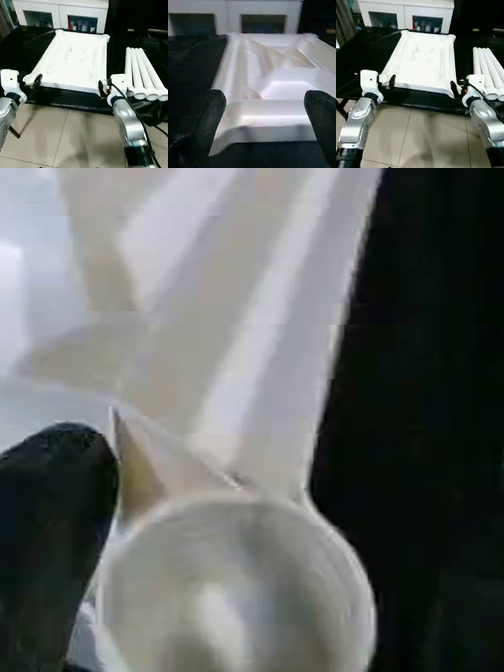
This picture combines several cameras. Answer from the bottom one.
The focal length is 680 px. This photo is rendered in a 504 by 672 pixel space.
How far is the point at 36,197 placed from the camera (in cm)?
29.8

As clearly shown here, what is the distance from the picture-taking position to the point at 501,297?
301 millimetres

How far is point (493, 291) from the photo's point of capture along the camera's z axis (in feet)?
1.00

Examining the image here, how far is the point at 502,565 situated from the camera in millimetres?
191

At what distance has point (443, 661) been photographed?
0.17 metres

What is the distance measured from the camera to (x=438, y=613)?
0.18 meters

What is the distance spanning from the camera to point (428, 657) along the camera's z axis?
170 millimetres

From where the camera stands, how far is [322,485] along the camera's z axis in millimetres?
211

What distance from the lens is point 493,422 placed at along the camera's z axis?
236 millimetres
